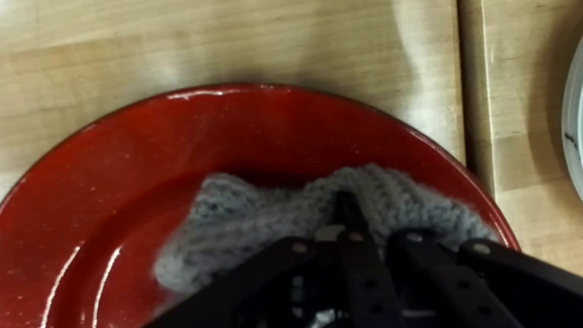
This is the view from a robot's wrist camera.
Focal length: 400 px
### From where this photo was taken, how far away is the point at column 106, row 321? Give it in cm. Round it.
The camera is 19cm from the point at column 106, row 321.

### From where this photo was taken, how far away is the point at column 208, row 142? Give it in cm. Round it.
The camera is 16cm from the point at column 208, row 142.

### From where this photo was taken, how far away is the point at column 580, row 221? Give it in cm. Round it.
The camera is 19cm from the point at column 580, row 221.

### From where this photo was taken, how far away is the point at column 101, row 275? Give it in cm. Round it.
The camera is 18cm from the point at column 101, row 275.

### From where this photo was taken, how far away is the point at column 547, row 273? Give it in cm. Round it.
The camera is 11cm from the point at column 547, row 273.

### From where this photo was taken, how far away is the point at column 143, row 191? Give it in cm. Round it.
The camera is 17cm from the point at column 143, row 191.

